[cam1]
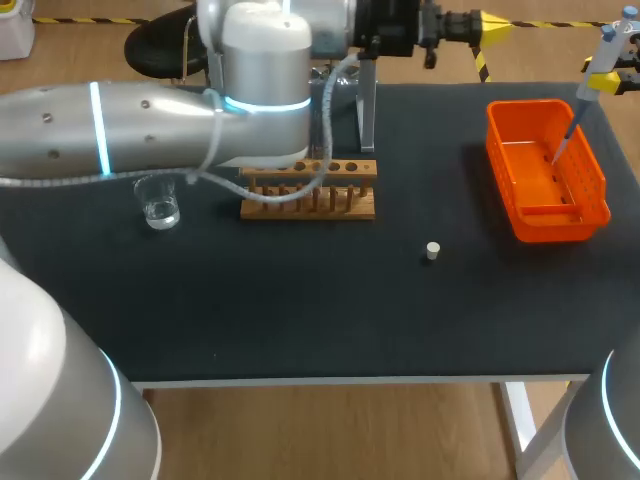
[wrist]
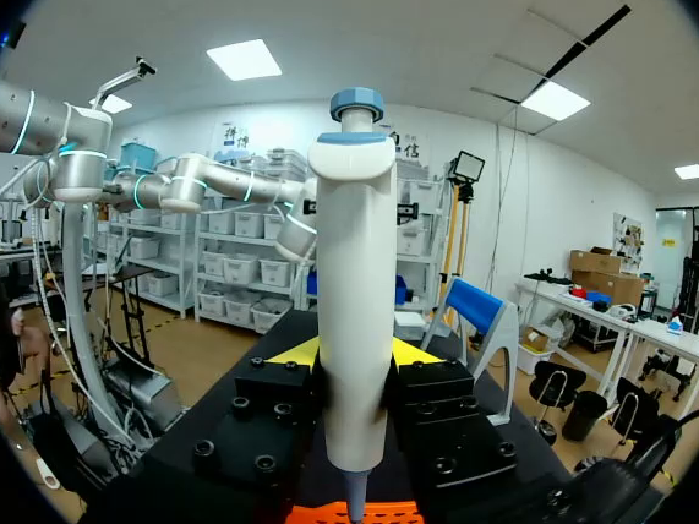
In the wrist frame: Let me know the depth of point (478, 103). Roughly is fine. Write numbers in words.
Two hundred eleven centimetres
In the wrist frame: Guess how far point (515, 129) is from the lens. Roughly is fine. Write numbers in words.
Two hundred thirty-eight centimetres
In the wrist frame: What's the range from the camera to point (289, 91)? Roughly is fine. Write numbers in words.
Two hundred thirty-eight centimetres
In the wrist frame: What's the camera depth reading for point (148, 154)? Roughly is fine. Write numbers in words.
Two hundred sixty-four centimetres
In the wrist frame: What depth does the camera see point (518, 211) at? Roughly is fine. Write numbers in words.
Two hundred fifty-four centimetres
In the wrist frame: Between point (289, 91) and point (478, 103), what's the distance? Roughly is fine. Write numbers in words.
Two hundred nine centimetres
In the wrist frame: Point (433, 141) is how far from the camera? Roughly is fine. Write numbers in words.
Two hundred fifty-three centimetres
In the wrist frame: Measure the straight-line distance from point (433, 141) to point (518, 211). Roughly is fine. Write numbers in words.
One hundred thirty centimetres
